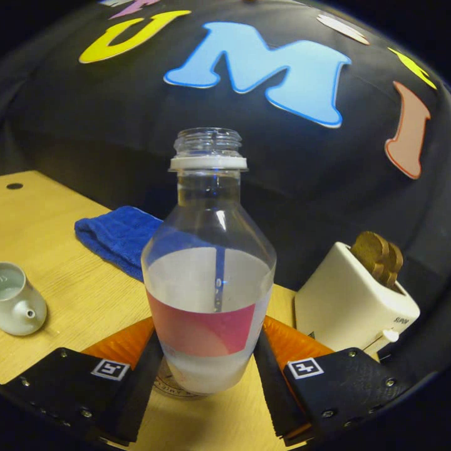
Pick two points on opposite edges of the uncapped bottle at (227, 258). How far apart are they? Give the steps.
Real size ≈ 6.1 cm
Opposite edges: (142, 269), (275, 253)
Size in pixels = √((275 − 142)² + (269 − 253)²) = 134 px
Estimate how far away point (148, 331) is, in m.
0.11
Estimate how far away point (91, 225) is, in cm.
29.8
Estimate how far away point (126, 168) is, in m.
0.39
